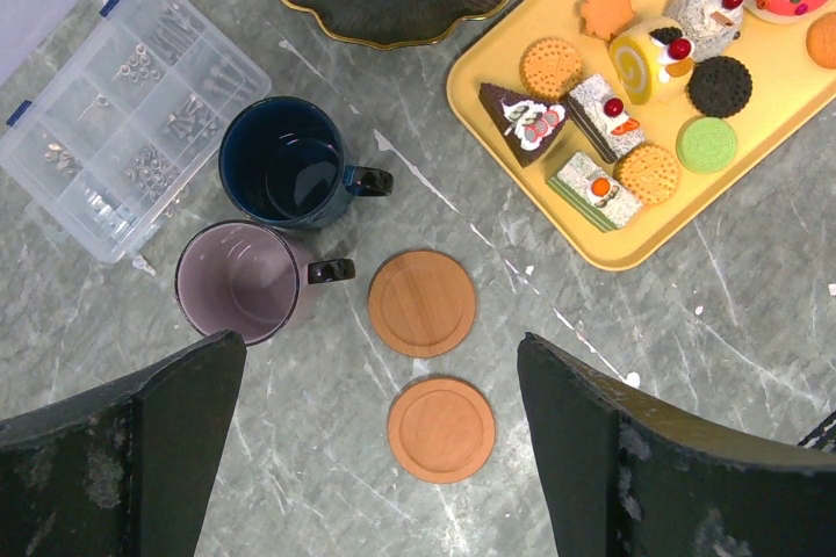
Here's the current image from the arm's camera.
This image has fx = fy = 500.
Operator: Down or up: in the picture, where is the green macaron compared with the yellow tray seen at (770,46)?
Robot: Down.
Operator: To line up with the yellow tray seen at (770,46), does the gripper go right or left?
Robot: Right.
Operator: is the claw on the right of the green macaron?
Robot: No.
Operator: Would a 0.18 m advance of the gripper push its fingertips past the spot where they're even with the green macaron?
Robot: No.
